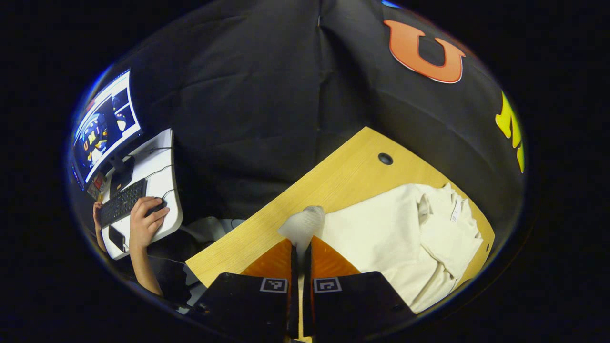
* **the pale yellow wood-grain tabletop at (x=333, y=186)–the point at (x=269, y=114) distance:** 0.470 metres
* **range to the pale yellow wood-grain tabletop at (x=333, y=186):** 0.364 metres
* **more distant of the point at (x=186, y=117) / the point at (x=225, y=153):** The point at (x=225, y=153)
